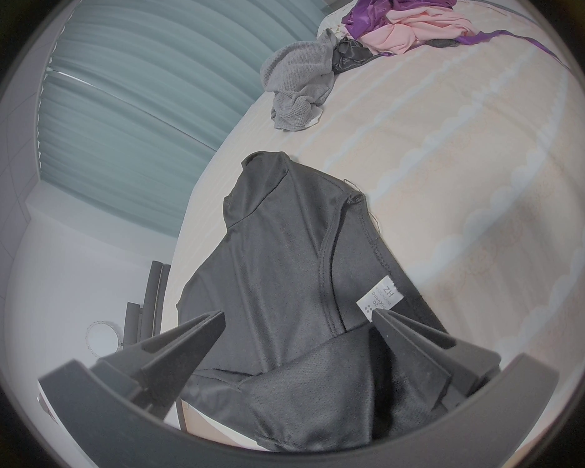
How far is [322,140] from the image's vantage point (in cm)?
20.9

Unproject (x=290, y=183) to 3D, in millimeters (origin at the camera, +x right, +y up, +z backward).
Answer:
(-3, 66, -207)

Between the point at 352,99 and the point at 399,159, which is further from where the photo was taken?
the point at 352,99

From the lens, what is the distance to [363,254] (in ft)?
0.397

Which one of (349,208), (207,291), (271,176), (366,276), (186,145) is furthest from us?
(186,145)

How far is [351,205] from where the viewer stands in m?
0.139

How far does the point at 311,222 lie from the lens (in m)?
0.157

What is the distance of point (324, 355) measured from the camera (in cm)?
10.0

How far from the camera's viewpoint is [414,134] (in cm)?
11.5

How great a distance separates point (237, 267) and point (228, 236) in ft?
0.273

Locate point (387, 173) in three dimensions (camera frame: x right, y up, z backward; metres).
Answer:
(0.086, 0.055, -0.129)

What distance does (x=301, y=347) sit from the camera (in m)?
0.125

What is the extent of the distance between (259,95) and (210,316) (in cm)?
156.6

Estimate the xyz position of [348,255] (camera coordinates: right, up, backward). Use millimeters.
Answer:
(47, -18, -129)

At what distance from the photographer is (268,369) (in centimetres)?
13.2

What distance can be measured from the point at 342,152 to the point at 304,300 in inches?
6.64

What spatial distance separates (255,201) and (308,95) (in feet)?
0.696

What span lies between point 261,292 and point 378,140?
0.706 ft

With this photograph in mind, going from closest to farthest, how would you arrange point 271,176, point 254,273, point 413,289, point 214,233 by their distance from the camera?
1. point 413,289
2. point 254,273
3. point 271,176
4. point 214,233

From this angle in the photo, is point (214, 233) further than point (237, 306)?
Yes

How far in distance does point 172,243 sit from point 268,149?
254.8cm

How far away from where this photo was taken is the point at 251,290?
195mm

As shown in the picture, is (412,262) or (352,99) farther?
(352,99)
